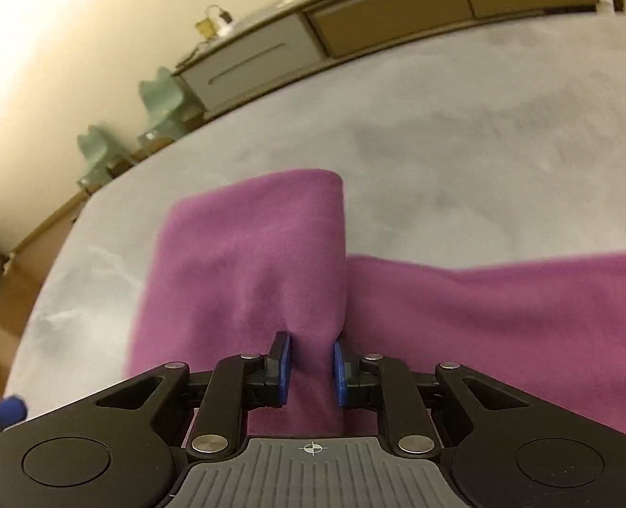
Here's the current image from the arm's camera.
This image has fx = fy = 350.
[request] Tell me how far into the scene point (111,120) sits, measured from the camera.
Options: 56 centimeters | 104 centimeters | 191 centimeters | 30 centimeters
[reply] 191 centimeters
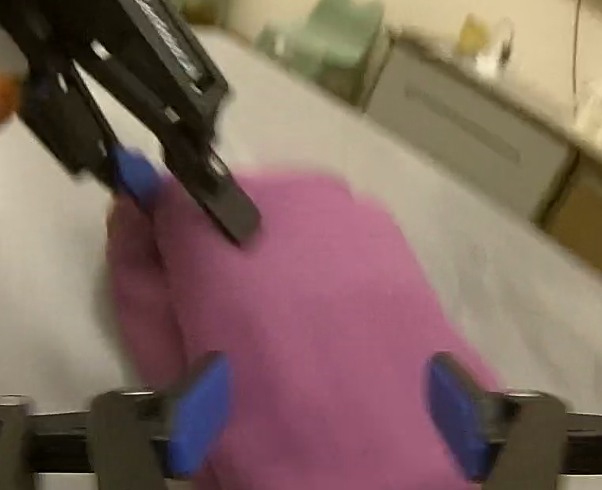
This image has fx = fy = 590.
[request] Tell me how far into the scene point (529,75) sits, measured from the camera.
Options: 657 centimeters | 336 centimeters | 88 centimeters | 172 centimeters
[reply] 172 centimeters
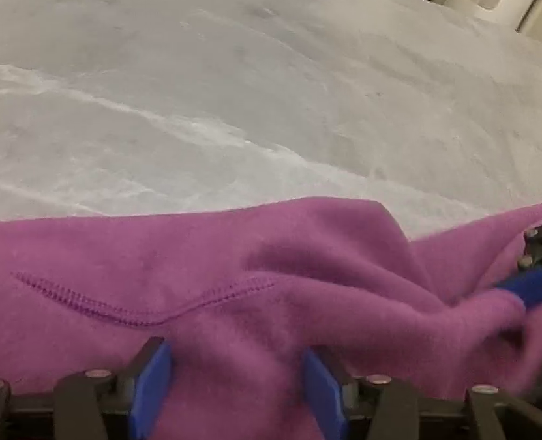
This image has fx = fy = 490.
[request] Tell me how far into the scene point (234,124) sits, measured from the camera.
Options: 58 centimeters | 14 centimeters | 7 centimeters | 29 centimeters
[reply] 29 centimeters
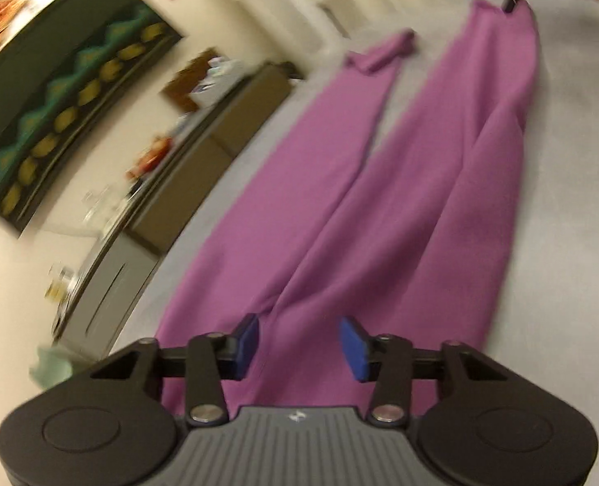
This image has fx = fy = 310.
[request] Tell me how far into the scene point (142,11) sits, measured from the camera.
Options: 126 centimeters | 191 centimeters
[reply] 126 centimeters
